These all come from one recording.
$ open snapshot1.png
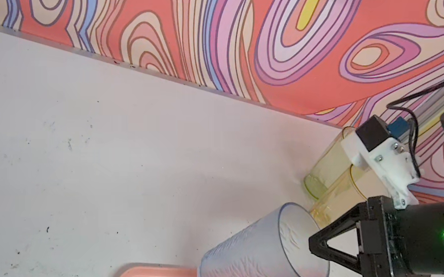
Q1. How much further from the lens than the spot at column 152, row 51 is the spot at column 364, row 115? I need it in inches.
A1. approx. 9.1 in

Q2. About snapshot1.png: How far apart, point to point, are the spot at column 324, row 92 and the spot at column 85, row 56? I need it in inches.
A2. approx. 22.2 in

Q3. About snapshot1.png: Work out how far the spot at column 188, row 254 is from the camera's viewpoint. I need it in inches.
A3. approx. 19.3 in

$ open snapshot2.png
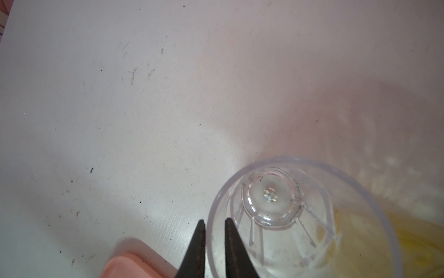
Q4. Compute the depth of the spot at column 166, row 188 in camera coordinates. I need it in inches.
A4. approx. 7.6 in

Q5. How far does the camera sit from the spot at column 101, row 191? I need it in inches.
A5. approx. 8.6 in

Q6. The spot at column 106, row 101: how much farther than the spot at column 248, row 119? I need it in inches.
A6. approx. 2.0 in

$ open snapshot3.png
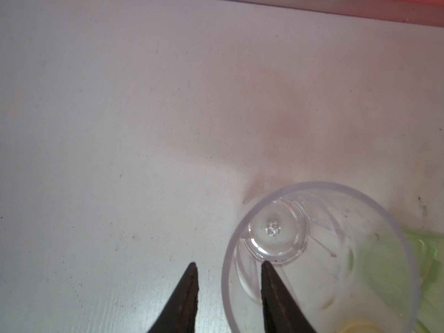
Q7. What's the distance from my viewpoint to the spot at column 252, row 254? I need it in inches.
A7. approx. 6.7 in

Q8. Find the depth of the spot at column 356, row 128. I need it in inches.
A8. approx. 6.6 in

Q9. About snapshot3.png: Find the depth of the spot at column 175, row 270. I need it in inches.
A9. approx. 6.9 in

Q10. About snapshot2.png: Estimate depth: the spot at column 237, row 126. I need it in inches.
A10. approx. 6.8 in

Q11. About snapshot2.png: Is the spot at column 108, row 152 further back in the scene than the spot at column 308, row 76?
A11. yes

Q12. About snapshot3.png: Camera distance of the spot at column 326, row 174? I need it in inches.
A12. approx. 6.6 in

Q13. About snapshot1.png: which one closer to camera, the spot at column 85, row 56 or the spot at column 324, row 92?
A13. the spot at column 85, row 56

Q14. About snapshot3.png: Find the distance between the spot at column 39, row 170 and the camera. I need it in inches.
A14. approx. 7.3 in

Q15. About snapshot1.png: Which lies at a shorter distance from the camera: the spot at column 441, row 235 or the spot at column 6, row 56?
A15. the spot at column 441, row 235

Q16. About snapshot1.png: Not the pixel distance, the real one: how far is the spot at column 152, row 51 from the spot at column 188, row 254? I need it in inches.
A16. approx. 16.1 in

